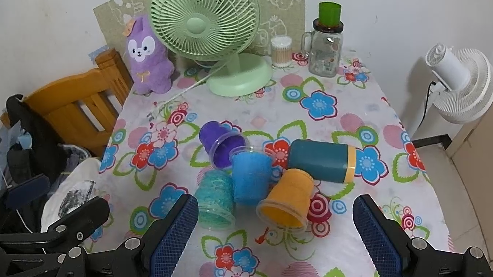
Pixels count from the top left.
Reading the image line by line, starting at the top like a page of text, which of the white fan or the purple cup located at column 220, row 143 comes earlier? Answer: the white fan
If the camera faces along -z, as in OpenGL, which would have the larger z coordinate, the turquoise cup located at column 215, row 198 or the white fan? Answer: the turquoise cup
With y growing downward, would a filter keeping objects whose y is greater than the y of the blue cup located at column 250, row 176 keep the white fan? Answer: no
A gripper starting at the camera moves straight at a fixed speed. Which of the orange cup located at column 288, row 198 or the white fan takes more time to reach? Answer: the white fan
Would cropping away the left half of this picture keep the white fan in view? Answer: yes
In a copy of this image mirrored top-to-bottom, is the purple cup located at column 220, row 143 to the right or left of the white fan? Answer: left
